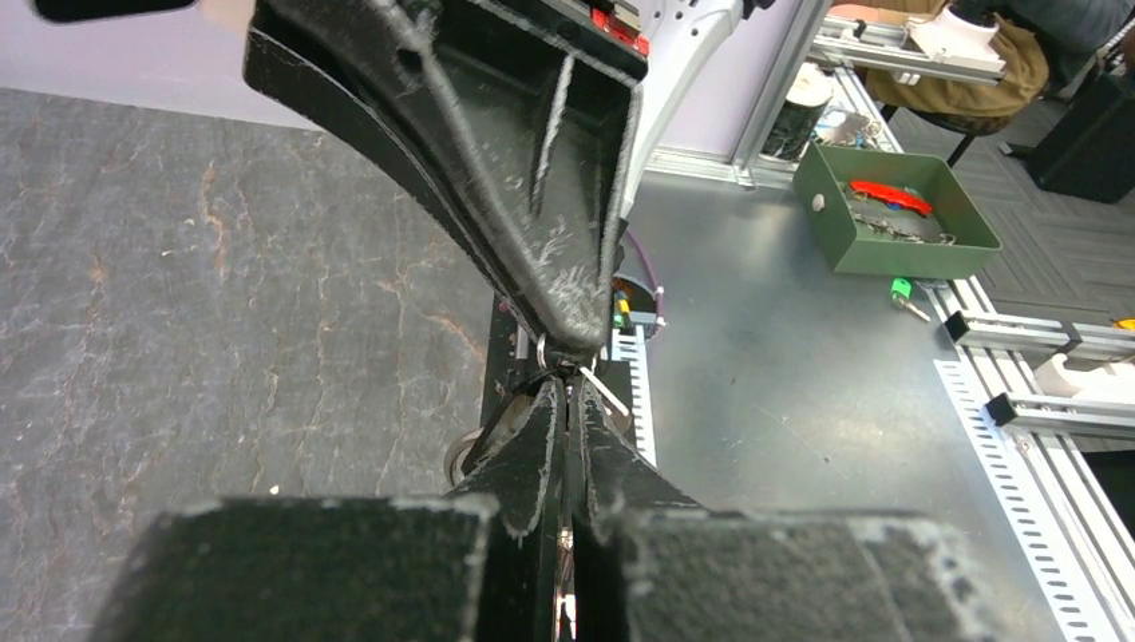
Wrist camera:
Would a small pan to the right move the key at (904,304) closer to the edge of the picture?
no

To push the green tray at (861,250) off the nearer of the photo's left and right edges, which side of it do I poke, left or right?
left

